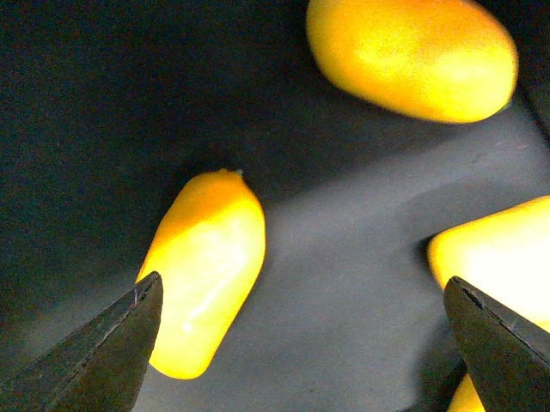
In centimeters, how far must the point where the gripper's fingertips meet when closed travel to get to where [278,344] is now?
12.9

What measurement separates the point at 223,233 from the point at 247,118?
0.08 metres

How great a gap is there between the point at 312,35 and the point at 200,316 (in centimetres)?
16.0

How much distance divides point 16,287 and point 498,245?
0.28 metres

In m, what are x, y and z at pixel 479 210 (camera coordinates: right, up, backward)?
(0.128, 0.000, -0.213)

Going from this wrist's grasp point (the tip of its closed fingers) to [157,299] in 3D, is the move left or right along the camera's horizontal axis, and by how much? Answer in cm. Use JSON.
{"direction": "left", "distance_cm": 4.1}

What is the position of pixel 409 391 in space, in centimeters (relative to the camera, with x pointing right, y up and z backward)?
(8.4, -11.4, -21.2)

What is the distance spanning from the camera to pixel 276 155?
8.45 inches

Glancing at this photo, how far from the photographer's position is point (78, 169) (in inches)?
8.46

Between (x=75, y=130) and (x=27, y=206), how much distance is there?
57mm

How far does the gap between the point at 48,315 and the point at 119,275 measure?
0.05m

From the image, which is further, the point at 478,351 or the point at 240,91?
the point at 240,91

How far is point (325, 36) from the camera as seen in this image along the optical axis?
0.587ft

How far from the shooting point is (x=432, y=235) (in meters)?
0.21

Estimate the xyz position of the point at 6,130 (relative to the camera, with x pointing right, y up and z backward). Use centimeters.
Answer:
(-17.1, 5.1, -21.5)

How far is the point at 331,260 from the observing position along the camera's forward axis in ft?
0.70

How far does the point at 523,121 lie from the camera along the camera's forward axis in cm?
21.4

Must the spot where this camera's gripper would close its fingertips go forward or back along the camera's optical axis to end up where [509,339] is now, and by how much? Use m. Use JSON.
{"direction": "back", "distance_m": 0.025}

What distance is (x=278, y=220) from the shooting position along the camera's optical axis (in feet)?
0.70

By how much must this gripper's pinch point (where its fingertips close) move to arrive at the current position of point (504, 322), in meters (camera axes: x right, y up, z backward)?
(0.045, -0.003, 0.023)

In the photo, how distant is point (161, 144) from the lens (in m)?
0.21

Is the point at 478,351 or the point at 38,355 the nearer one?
the point at 478,351

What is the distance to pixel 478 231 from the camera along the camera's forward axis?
0.608 ft

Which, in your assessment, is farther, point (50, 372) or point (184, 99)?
point (184, 99)

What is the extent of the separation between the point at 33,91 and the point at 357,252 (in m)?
0.23
